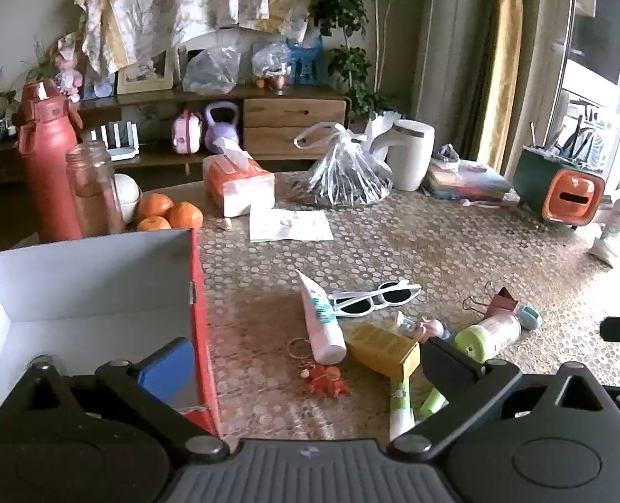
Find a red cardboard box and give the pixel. (146, 287)
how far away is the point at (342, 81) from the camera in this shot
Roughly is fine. 1.75 m
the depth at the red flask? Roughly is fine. 0.38 m
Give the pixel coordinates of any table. (431, 243)
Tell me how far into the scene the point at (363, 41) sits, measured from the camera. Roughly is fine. 1.62 m
